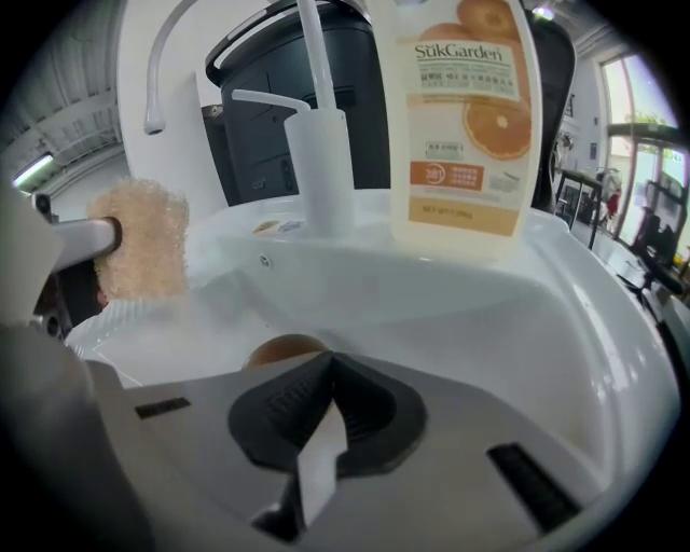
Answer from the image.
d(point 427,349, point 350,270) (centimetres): 10.9
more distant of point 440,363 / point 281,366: point 440,363
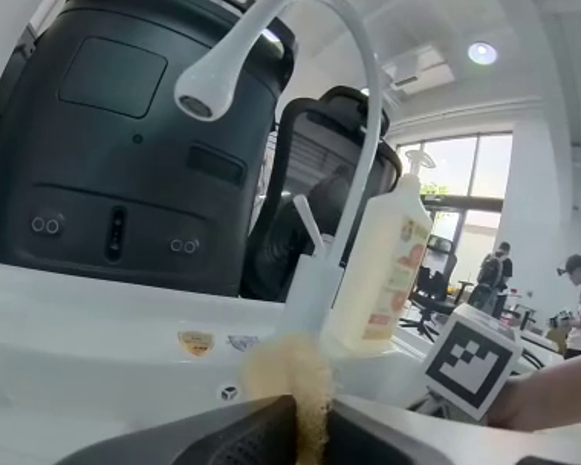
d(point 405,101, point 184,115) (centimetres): 666.3
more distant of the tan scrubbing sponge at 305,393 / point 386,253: point 386,253
